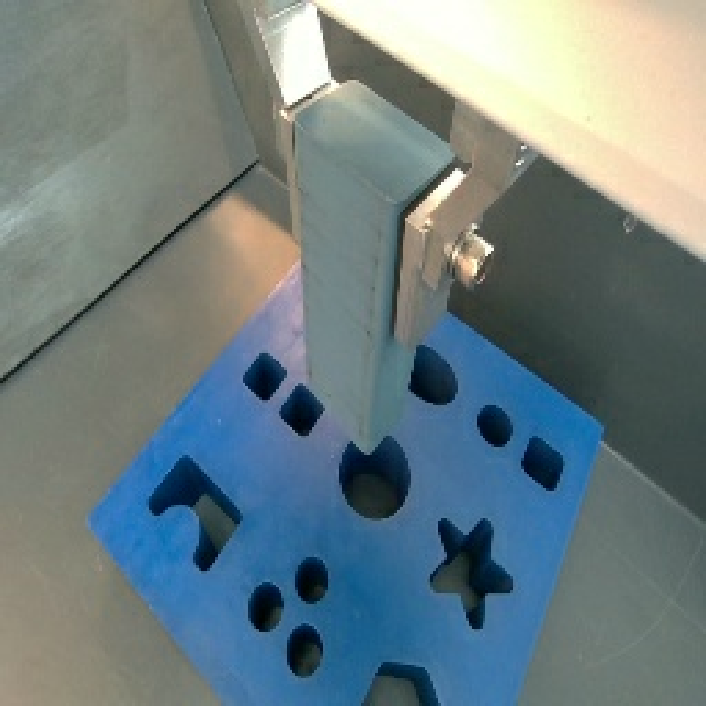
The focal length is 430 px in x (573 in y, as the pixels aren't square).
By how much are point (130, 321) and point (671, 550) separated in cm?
43.5

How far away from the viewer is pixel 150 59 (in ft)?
1.31

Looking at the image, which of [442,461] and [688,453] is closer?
[442,461]

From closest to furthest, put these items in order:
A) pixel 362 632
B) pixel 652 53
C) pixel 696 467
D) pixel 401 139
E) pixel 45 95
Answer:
pixel 652 53 → pixel 401 139 → pixel 362 632 → pixel 696 467 → pixel 45 95

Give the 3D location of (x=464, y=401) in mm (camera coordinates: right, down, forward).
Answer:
(79, 24, 284)

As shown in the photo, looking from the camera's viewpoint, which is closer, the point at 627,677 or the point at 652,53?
the point at 652,53

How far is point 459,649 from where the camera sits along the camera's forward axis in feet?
0.72

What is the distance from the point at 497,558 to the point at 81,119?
41.4cm

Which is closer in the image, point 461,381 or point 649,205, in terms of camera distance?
point 649,205

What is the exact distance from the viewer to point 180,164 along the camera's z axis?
0.41 m

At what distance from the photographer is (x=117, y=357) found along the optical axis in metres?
0.35

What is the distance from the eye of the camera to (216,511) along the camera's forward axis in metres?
0.30

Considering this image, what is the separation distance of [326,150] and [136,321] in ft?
1.01

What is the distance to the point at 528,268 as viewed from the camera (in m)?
0.32

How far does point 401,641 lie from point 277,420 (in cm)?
12.0

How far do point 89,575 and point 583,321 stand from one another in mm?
364

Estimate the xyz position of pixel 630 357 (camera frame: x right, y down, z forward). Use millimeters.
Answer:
(199, 2, 298)

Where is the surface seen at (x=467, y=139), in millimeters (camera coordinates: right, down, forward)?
(29, -38, 102)

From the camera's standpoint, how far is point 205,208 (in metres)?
0.43

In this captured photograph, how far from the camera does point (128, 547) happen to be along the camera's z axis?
0.24 metres

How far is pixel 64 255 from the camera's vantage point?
36.2cm

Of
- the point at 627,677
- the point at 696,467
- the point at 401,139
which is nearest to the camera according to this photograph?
the point at 401,139

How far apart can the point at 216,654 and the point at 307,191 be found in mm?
183
